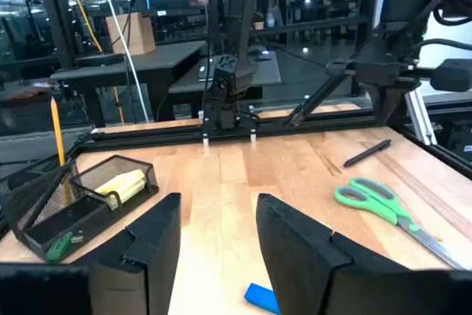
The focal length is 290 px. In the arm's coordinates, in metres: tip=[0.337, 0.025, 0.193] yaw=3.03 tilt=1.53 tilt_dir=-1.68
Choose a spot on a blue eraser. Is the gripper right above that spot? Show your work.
Blue eraser: pixel (259, 296)
Going straight down, the gripper lands: below the picture
Gap right in the picture ≈ 0.034 m
Gap up in the picture ≈ 0.125 m
Picture right, in the arm's axes = (cos(yaw), sin(yaw)) = (cos(3.03), sin(3.03)) = (-0.994, 0.111)
Picture up, in the arm's axes = (-sin(yaw), cos(yaw)) = (-0.111, -0.994)
Move = gap right × picture right + gap up × picture up = 0.034 × (-0.994, 0.111) + 0.125 × (-0.111, -0.994) = (-0.048, -0.120) m
Target = tip + move = (0.337, 0.025) + (-0.048, -0.120) = (0.289, -0.095) m
Length of the move = √((-0.048)² + (-0.120)²) = 0.129 m
Lined up (within 0.02 m)? 0.129 ≥ 0.02, so no
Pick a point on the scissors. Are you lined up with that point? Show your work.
Scissors: pixel (366, 195)
Going straight down, the gripper lands: below the picture
Gap right in the picture ≈ 0.215 m
Gap up in the picture ≈ 0.265 m
Picture right, in the arm's axes = (cos(yaw), sin(yaw)) = (cos(3.03), sin(3.03)) = (-0.994, 0.111)
Picture up, in the arm's axes = (-sin(yaw), cos(yaw)) = (-0.111, -0.994)
Move = gap right × picture right + gap up × picture up = 0.215 × (-0.994, 0.111) + 0.265 × (-0.111, -0.994) = (-0.243, -0.240) m
Target = tip + move = (0.337, 0.025) + (-0.243, -0.240) = (0.094, -0.215) m
Length of the move = √((-0.243)² + (-0.240)²) = 0.342 m
Lined up (within 0.02 m)? 0.342 ≥ 0.02, so no
